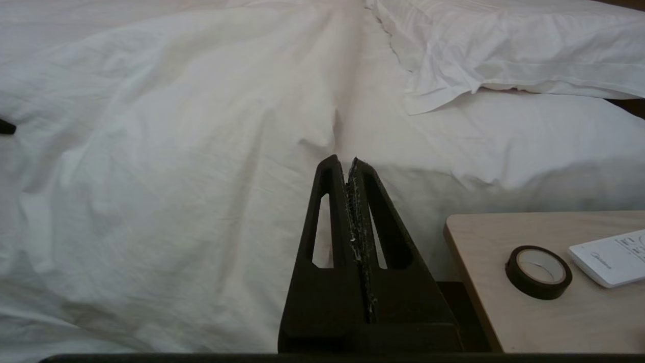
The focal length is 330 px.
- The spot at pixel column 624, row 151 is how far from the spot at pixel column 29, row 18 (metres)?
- I'd say 1.267 m.
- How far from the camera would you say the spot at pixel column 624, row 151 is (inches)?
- Depth: 16.9 in.
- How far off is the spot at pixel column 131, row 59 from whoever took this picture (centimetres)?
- Close to 38.7 cm.
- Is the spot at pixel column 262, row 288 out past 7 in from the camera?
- yes
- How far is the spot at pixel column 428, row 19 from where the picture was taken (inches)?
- Roughly 23.4 in.
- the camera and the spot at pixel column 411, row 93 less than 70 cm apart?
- yes
